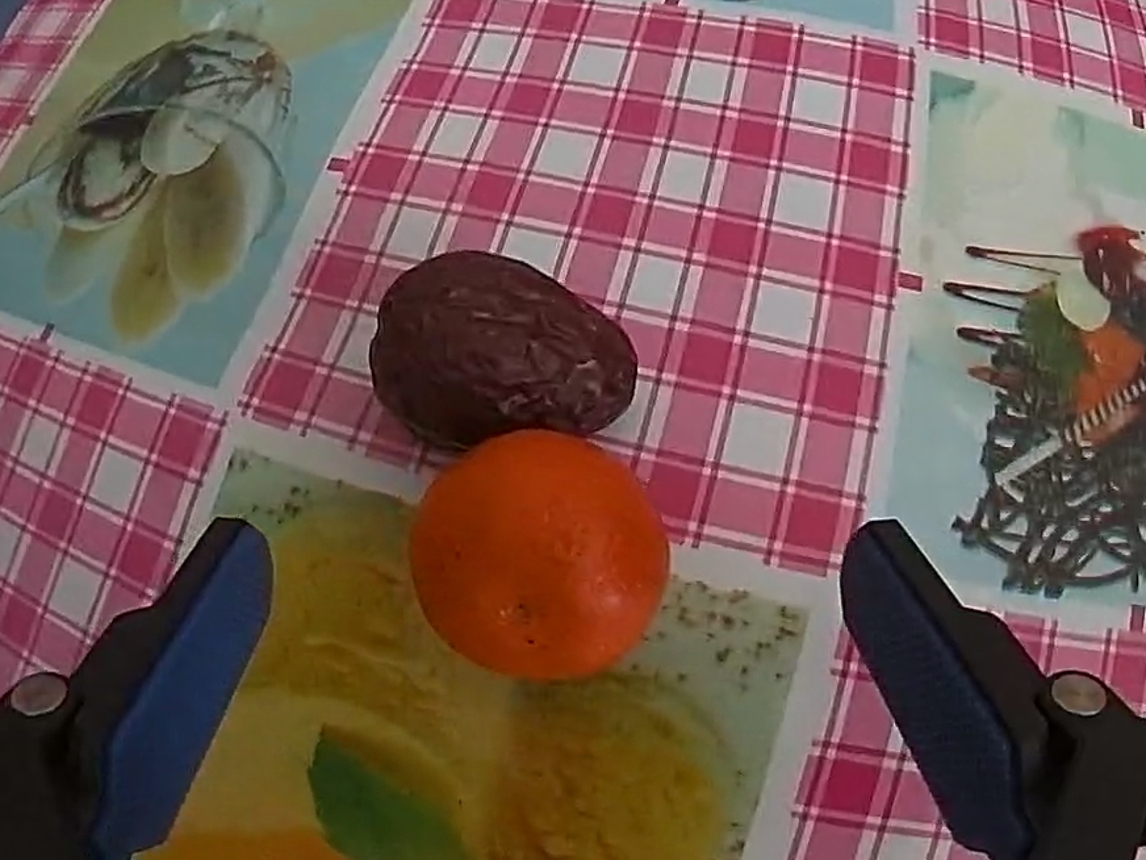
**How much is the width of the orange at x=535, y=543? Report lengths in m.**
0.038 metres

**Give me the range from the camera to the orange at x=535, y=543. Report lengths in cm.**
10.8 centimetres

